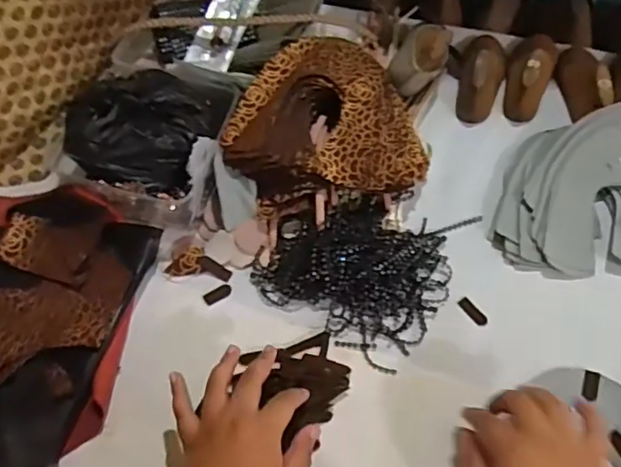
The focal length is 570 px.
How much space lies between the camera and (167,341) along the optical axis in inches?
20.48

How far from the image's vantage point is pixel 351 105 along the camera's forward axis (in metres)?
0.571

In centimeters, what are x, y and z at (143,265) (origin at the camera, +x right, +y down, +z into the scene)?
(-16.0, 3.1, 54.9)

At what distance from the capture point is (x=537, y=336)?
0.510 m

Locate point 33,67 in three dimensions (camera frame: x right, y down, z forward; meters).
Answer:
(-0.299, -0.179, 0.615)

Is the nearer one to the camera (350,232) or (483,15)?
(350,232)

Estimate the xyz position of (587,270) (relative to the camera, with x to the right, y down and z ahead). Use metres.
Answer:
(0.262, 0.035, 0.540)

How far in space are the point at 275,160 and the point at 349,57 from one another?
0.489 feet

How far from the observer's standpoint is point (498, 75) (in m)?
0.670

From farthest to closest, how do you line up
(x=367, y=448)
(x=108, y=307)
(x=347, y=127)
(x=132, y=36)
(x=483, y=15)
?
(x=483, y=15) → (x=132, y=36) → (x=347, y=127) → (x=108, y=307) → (x=367, y=448)

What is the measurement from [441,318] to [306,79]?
27.3 centimetres

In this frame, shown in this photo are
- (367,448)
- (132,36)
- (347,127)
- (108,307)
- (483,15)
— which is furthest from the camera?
(483,15)

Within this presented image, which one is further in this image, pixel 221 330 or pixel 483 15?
pixel 483 15

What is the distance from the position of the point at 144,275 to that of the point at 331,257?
18.5cm

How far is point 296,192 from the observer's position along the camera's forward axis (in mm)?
552

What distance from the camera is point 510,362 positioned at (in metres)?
0.496

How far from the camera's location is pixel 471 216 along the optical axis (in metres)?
0.583

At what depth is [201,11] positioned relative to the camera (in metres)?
0.686

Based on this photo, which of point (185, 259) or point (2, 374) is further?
point (185, 259)

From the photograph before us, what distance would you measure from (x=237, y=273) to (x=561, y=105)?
16.59 inches

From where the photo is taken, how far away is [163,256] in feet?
1.887

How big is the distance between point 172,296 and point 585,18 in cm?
67.5

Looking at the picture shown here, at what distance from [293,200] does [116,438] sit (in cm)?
26.2
